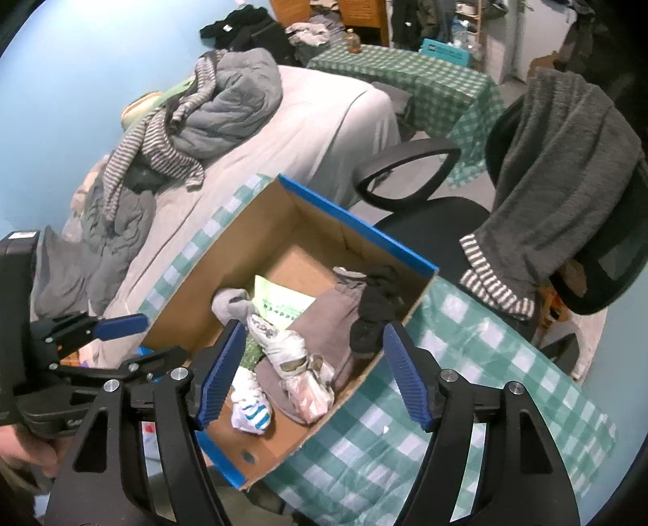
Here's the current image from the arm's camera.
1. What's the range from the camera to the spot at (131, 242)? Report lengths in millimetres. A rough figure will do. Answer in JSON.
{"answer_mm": 841}
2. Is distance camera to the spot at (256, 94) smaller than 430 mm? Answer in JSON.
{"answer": false}
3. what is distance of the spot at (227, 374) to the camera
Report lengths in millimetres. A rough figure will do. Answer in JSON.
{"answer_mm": 95}
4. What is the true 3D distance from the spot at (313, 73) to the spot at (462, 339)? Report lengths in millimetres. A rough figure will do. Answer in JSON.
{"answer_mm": 1358}
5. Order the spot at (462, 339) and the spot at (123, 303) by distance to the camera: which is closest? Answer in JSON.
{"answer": "spot at (462, 339)"}
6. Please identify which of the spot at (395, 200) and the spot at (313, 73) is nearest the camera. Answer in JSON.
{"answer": "spot at (395, 200)"}
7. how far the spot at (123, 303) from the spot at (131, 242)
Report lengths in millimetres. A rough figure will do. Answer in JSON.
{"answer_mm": 254}
